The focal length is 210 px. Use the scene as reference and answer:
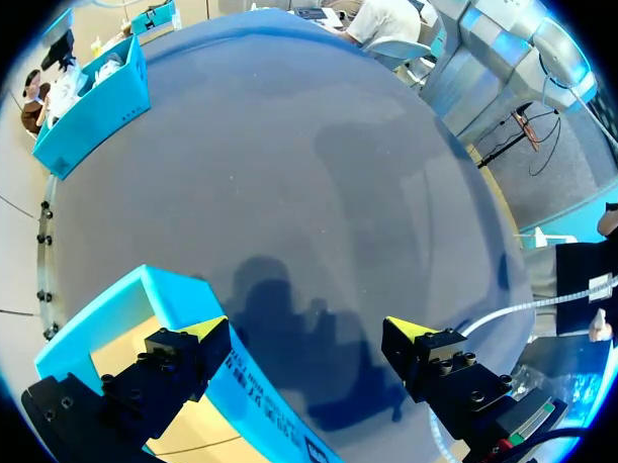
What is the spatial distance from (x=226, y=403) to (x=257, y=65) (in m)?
0.606

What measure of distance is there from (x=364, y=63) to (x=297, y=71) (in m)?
0.229

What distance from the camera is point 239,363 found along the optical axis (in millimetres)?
177

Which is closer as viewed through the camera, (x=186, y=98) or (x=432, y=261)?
(x=432, y=261)

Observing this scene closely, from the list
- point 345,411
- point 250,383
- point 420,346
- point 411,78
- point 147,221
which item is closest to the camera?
point 420,346

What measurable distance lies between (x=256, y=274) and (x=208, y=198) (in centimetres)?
13.0

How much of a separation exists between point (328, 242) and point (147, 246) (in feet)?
0.873

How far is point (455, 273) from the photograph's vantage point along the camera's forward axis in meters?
0.313

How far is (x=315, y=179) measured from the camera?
1.040ft

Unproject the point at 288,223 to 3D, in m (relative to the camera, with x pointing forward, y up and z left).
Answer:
(0.290, 0.010, 0.027)

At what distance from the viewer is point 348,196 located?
31.7 cm

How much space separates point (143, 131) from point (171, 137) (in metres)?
0.091

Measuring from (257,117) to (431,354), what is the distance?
1.312 feet

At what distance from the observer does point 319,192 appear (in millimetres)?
311

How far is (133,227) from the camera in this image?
24.9cm

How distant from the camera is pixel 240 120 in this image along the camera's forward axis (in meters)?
0.333

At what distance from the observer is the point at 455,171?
0.387 meters

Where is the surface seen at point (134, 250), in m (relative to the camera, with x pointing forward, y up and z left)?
(0.241, -0.025, 0.262)

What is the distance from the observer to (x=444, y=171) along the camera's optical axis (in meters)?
0.378

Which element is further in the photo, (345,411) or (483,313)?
(483,313)

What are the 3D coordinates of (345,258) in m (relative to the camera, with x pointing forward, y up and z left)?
(0.289, -0.037, -0.050)

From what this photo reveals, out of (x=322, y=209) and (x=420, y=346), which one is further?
(x=322, y=209)

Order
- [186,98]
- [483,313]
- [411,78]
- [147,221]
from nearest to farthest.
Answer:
[147,221] → [483,313] → [186,98] → [411,78]
